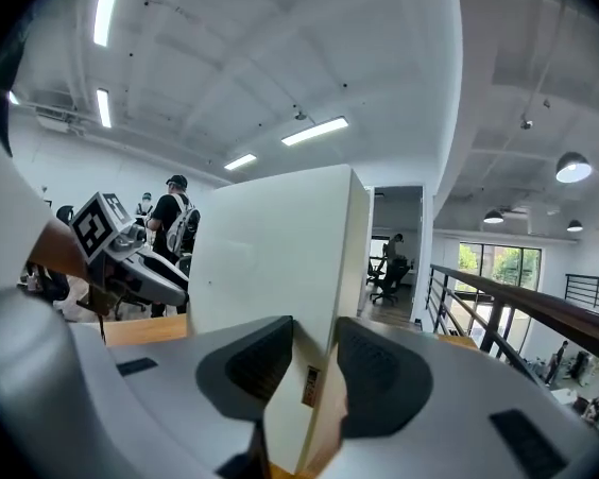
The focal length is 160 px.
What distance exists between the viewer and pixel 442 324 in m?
1.218

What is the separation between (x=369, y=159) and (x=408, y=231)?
302.1 cm

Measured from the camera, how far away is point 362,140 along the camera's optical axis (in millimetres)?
2932

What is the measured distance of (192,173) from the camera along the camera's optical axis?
429.0 cm

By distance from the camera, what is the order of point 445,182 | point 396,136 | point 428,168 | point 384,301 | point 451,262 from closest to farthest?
point 445,182 < point 428,168 < point 396,136 < point 384,301 < point 451,262

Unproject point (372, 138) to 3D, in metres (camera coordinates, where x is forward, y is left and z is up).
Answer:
(2.803, -1.481, 2.127)

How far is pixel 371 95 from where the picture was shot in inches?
74.80

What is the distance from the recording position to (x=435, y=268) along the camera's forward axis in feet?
6.411

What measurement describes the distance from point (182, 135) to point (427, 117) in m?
5.976

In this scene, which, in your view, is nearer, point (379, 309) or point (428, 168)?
point (428, 168)

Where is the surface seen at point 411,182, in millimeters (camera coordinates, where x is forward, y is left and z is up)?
(2320, -1946, 1021)

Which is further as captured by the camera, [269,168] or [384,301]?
[269,168]

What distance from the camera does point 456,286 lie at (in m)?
3.813

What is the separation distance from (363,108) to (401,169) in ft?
4.293

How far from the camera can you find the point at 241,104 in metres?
2.643

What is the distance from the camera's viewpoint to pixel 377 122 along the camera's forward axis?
2454 millimetres

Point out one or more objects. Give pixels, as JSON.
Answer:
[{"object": "board", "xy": [278, 279]}]

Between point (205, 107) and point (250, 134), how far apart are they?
1259 mm
